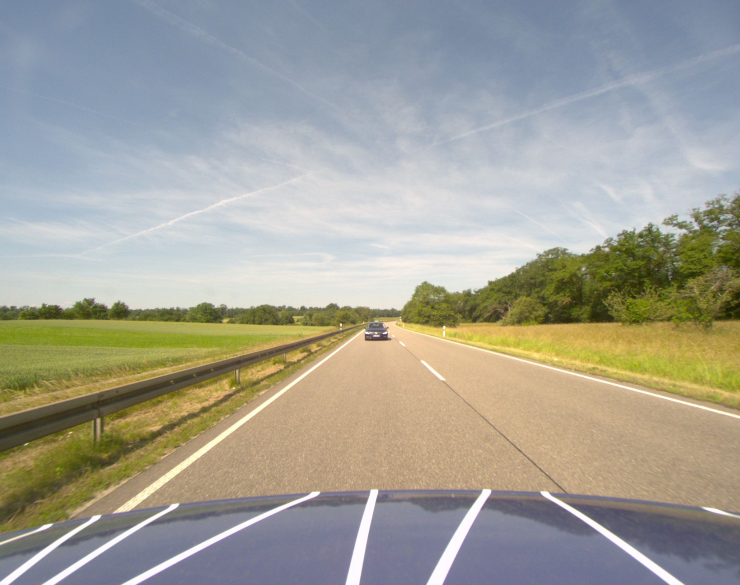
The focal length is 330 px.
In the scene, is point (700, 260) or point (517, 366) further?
point (700, 260)

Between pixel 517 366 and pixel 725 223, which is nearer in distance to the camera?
pixel 517 366

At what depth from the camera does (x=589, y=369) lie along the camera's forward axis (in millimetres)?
10377

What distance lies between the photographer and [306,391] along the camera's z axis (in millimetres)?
7901

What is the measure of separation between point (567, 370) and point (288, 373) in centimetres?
880

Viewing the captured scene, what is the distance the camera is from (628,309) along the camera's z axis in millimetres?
26467

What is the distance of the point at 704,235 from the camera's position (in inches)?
1998

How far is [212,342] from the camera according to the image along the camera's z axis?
4965 centimetres

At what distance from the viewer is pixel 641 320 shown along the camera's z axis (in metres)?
25.5

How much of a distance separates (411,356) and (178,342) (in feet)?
144

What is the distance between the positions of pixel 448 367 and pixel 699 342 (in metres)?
11.0

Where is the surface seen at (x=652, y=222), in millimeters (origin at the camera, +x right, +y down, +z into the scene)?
(52765, -12773, 62861)

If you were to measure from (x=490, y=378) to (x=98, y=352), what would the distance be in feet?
112

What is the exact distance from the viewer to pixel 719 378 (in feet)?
25.6

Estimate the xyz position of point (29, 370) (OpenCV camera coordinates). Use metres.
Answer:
(-16.84, 3.91, 16.43)

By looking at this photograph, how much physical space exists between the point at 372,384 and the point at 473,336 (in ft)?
68.2

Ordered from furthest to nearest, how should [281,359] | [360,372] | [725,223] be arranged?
[725,223], [281,359], [360,372]

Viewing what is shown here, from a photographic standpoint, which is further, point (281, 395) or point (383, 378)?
point (383, 378)

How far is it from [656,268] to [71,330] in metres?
119

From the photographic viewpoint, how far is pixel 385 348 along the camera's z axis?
62.8ft

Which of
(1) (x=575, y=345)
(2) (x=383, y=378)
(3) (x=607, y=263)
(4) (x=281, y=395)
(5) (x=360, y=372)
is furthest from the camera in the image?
(3) (x=607, y=263)

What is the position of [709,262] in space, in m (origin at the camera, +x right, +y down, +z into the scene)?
(51.53, -4.36, 50.33)

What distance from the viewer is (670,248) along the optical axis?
60.8m
